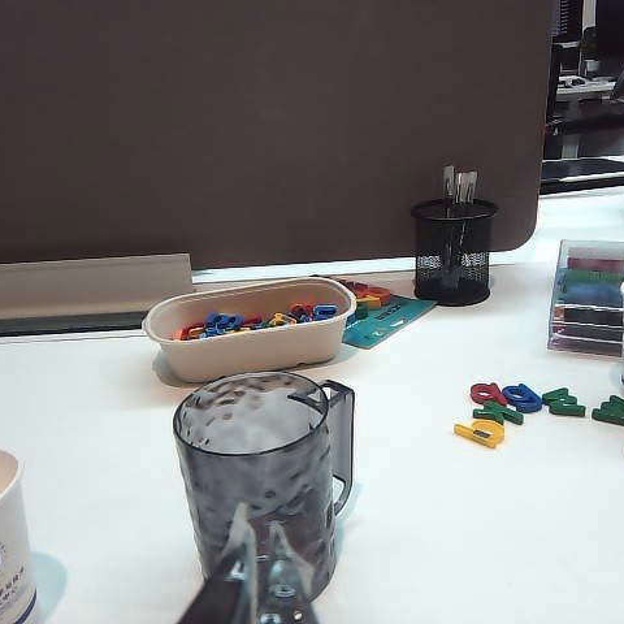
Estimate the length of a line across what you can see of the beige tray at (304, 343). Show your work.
Physical size: about 16.6 cm
Opposite edges: (159, 343), (353, 312)
Size in pixels = sqrt((353 - 159)^2 + (343 - 312)^2) = 196 px
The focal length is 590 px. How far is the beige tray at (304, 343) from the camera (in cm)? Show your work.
Depth = focal length * physical size / size in pixels = 590 * 16.6 / 196 = 50.0 cm
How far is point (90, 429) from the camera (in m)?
0.456
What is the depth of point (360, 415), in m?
0.450
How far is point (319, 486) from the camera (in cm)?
28.0
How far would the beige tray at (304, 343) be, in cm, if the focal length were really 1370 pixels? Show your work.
Depth = focal length * physical size / size in pixels = 1370 * 16.6 / 196 = 116.0 cm
